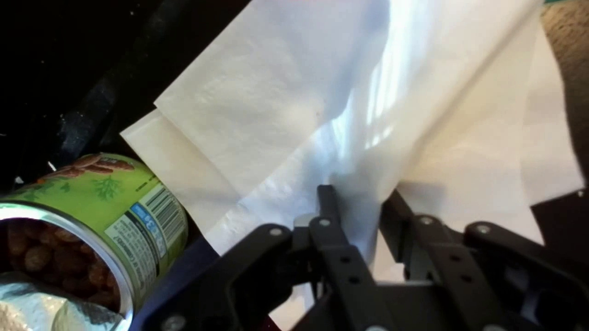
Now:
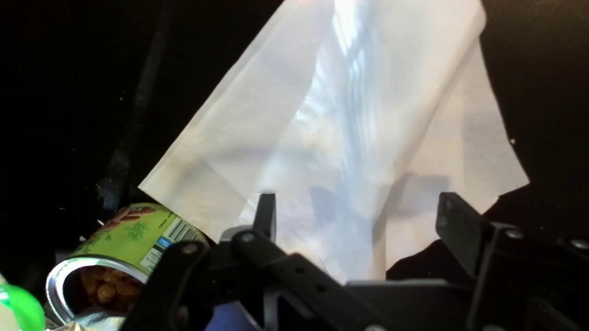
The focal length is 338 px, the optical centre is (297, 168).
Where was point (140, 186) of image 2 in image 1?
[122, 134]
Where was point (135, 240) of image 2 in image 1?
[102, 199]
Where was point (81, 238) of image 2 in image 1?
[17, 179]
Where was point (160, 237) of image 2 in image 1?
[136, 204]
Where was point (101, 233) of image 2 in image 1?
[56, 179]
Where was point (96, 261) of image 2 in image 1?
[42, 214]
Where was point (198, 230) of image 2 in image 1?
[181, 205]
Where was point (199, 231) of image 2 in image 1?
[181, 207]
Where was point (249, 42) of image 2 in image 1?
out of view
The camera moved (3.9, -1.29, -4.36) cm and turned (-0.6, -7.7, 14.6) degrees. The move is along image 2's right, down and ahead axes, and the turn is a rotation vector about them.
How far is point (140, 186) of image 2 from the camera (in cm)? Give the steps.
Same point in image 1: (122, 134)
Lens distortion: small
With the camera's turn undone = (122, 134) rotated by (0.6, 7.7, -14.6) degrees = (173, 170)
Shift in x = 173 - 140 = 33 px
Pixels from centre = 173 - 297 = -124 px
Depth = (focal length * move right - pixels from centre * move ahead) / shift = (338 * 3.9 - (-124) * (-4.36)) / 33 = (1318.2 - 540.64) / 33 = 777.56 / 33 = 23.6 cm
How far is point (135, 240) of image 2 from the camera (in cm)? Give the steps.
Same point in image 1: (102, 199)
Lens distortion: small
With the camera's turn undone = (102, 199) rotated by (0.6, 7.7, -14.6) degrees = (171, 233)
Shift in x = 171 - 135 = 36 px
Pixels from centre = 171 - 297 = -126 px
Depth = (focal length * move right - pixels from centre * move ahead) / shift = (338 * 3.9 - (-126) * (-4.36)) / 36 = (1318.2 - 549.36) / 36 = 768.84 / 36 = 21.4 cm
